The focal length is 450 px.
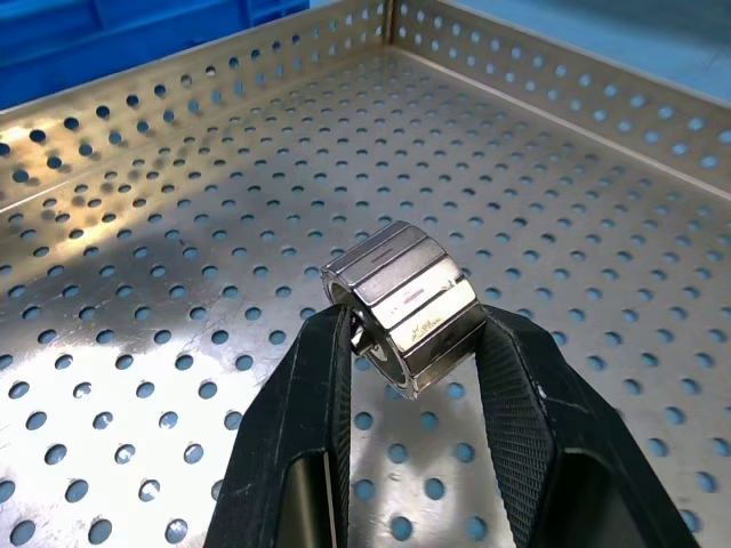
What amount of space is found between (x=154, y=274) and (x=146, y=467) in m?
0.08

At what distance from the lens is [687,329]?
17.0cm

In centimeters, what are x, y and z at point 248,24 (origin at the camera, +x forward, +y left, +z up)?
(27.5, 7.0, 15.8)

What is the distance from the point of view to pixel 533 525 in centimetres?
6.6

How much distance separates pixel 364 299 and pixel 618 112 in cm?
22.4

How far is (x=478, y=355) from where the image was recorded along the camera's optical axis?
0.326ft

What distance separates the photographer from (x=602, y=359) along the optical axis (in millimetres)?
161

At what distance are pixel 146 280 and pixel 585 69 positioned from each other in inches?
9.82

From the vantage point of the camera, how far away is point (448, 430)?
0.467 feet

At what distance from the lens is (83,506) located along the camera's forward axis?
0.415 ft

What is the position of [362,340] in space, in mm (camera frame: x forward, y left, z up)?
(102, -1, -14)

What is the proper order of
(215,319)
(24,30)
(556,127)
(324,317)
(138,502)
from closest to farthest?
(324,317)
(138,502)
(215,319)
(24,30)
(556,127)

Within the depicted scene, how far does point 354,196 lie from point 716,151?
18.3cm

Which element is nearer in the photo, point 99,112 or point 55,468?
point 55,468

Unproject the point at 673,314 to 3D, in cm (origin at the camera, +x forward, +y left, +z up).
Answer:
(17.4, -12.3, -1.4)

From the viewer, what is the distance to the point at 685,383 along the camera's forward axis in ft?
0.52

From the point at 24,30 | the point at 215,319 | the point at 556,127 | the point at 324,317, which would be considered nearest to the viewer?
the point at 324,317

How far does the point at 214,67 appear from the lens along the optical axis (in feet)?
0.79

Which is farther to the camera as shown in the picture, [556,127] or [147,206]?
[556,127]

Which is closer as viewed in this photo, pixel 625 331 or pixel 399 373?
pixel 399 373

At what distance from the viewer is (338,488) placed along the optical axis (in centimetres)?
6.1

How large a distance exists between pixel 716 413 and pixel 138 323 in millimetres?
205

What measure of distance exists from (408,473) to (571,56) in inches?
9.36
